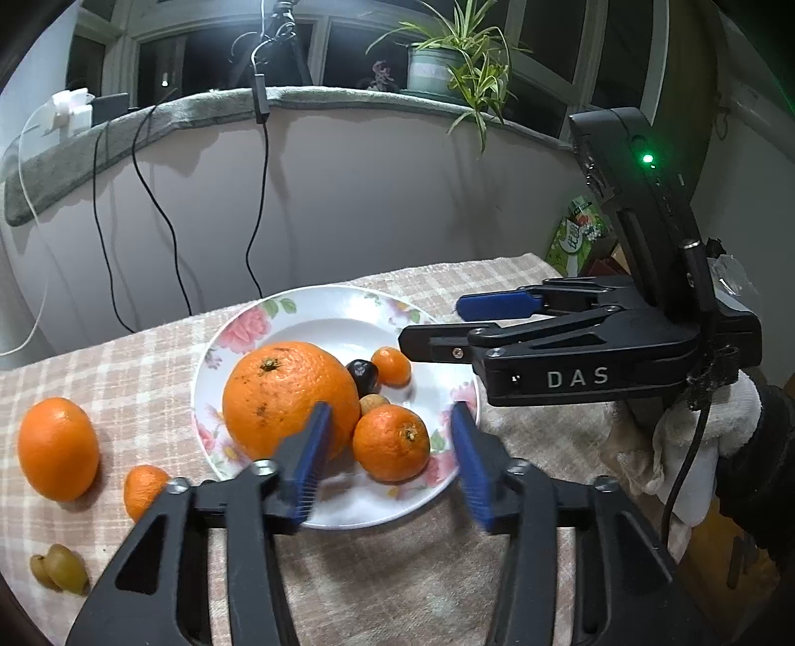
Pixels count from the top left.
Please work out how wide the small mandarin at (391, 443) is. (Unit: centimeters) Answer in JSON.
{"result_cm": 3.9}
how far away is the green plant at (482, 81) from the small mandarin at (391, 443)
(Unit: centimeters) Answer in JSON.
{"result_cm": 41.4}
